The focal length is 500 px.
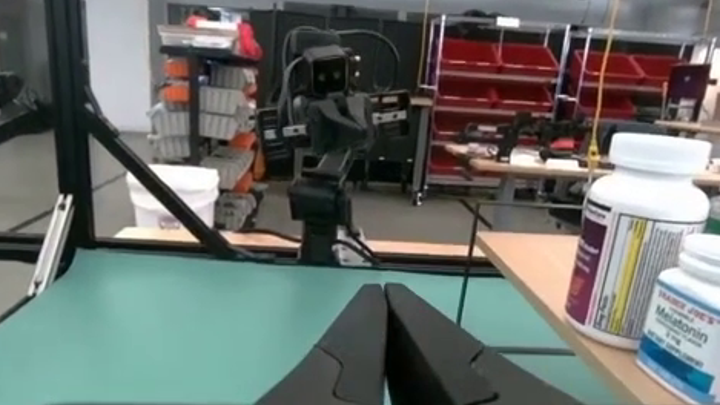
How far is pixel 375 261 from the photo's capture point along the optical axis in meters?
0.779

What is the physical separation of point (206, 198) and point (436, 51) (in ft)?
9.059

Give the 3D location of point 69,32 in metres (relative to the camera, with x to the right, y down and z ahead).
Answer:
(-0.380, -0.222, 0.634)

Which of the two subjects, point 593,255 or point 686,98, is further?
point 686,98

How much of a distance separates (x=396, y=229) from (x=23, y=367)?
10.983ft

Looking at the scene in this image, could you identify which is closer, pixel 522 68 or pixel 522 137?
pixel 522 137

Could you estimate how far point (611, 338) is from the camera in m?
0.311

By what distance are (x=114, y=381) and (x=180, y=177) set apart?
2.085 m

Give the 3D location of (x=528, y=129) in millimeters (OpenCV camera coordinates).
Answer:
(873, -377, 2657)

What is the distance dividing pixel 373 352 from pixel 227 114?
2.816 metres

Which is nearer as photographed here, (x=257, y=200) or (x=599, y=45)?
(x=257, y=200)

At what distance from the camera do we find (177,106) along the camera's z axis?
265.0cm

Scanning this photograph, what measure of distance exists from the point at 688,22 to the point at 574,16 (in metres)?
1.025

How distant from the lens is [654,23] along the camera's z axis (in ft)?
15.793

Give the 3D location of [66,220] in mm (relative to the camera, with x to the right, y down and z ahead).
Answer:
(-414, 25, 676)

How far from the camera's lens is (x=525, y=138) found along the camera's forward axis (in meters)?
2.718

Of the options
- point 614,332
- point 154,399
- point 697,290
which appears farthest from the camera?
point 154,399

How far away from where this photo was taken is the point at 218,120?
274.2cm

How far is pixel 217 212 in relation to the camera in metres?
3.023

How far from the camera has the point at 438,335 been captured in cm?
7.9

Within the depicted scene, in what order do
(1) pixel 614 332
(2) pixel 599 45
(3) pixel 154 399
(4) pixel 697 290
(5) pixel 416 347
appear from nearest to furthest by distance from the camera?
(5) pixel 416 347 < (4) pixel 697 290 < (1) pixel 614 332 < (3) pixel 154 399 < (2) pixel 599 45

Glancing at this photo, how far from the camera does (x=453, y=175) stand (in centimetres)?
474.7

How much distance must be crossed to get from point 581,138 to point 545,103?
1.822 meters
